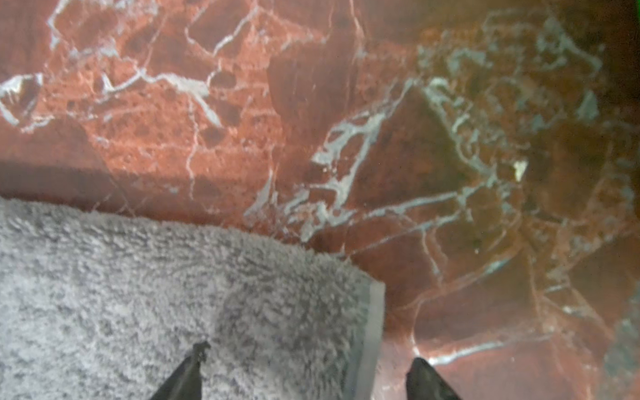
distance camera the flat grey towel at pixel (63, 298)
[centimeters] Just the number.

11.2

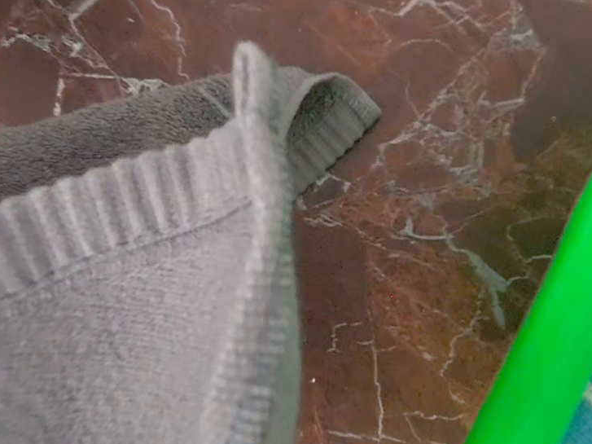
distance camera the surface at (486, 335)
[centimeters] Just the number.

22.3

